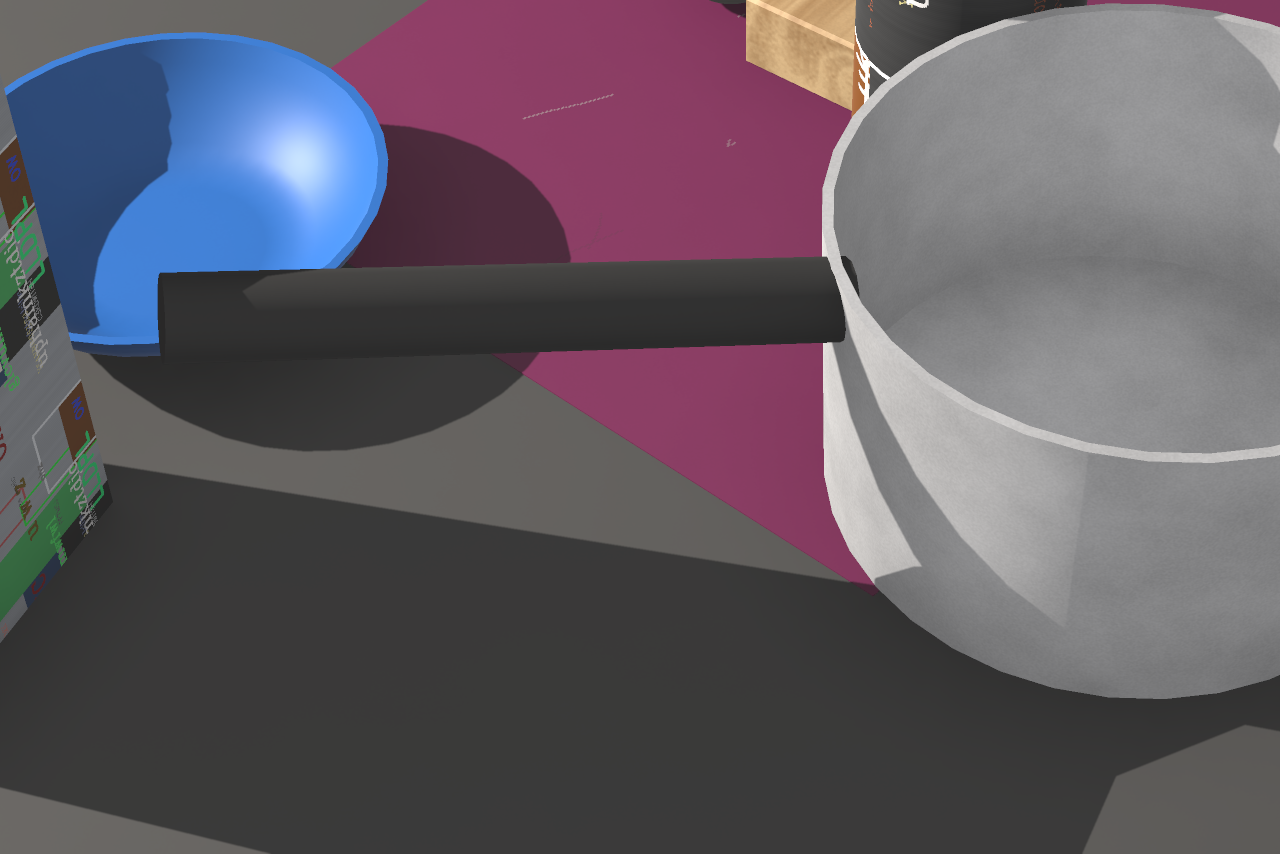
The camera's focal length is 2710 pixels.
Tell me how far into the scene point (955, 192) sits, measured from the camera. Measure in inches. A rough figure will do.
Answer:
About 31 inches.
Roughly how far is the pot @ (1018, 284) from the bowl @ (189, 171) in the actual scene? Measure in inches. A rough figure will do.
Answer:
About 10 inches.
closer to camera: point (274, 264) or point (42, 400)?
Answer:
Point (42, 400).
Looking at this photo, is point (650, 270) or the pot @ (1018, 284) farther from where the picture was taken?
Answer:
The pot @ (1018, 284).
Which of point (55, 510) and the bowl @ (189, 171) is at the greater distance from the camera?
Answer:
The bowl @ (189, 171).
